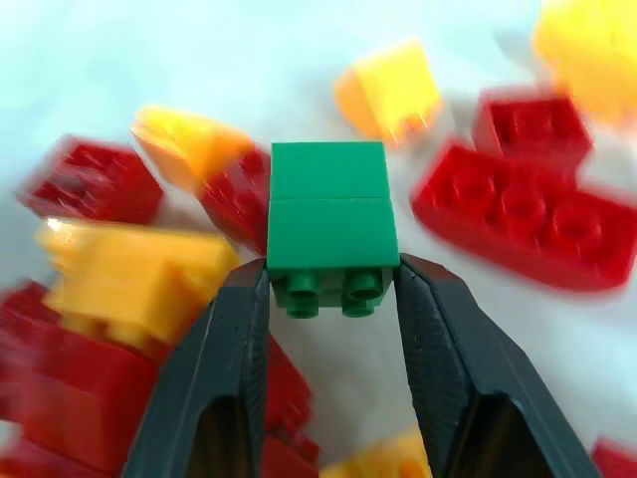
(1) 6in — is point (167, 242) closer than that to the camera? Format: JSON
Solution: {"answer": true}
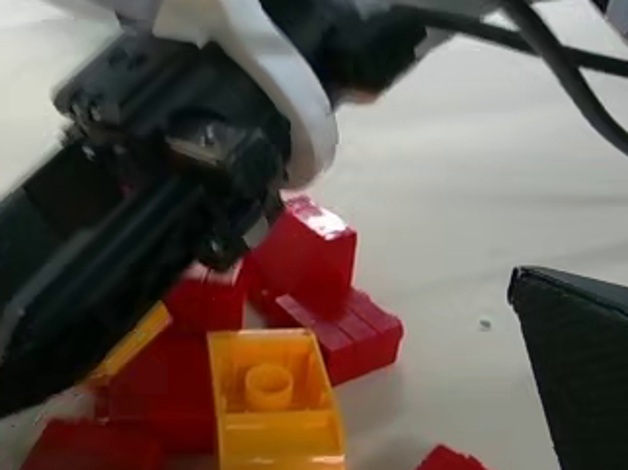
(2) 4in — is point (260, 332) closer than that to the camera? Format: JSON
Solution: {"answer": false}
